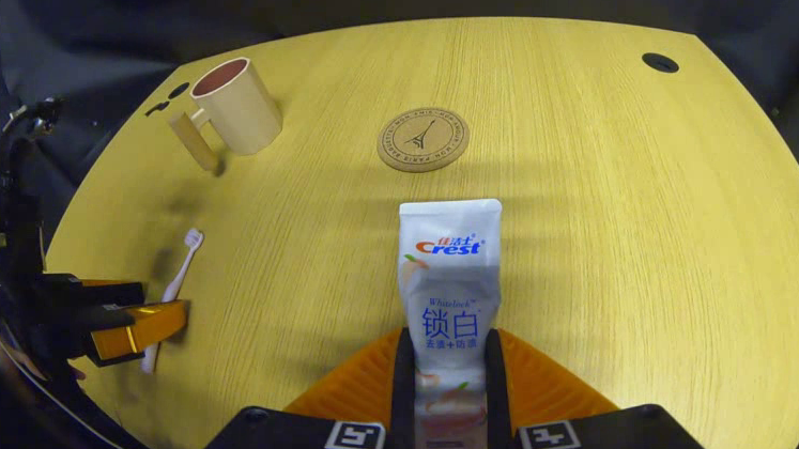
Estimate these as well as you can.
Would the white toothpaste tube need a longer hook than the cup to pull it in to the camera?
No.
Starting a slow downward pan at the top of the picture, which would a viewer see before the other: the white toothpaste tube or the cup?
The cup.
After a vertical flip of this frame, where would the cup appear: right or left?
Left.
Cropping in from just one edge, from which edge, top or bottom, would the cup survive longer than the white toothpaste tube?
Bottom.
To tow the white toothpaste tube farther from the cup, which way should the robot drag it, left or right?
Right.
